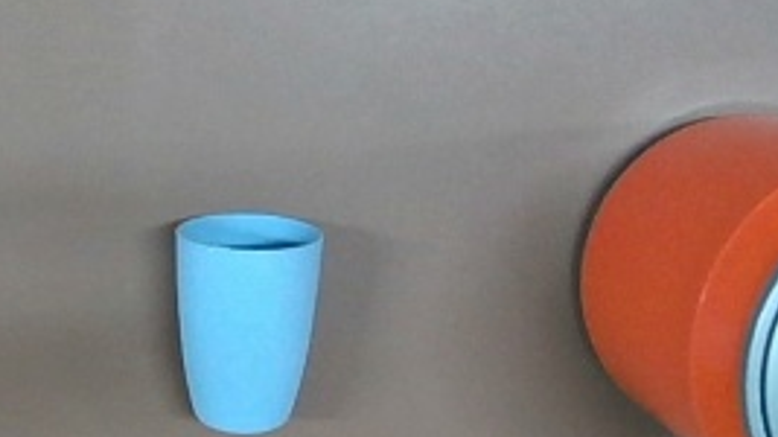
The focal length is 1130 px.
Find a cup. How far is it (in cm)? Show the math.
Position in the image: (243, 263)
Edge pixels: (249, 214), (249, 432)
Size in pixels = 432 - 214 = 218 px
Actual size ≈ 12.0 cm
Distance = focal length * actual size / size in pixels = 1130 * 12.0 / 218 = 62.2 cm
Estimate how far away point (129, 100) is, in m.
0.638
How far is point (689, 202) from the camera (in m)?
0.538
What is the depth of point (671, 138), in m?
0.622
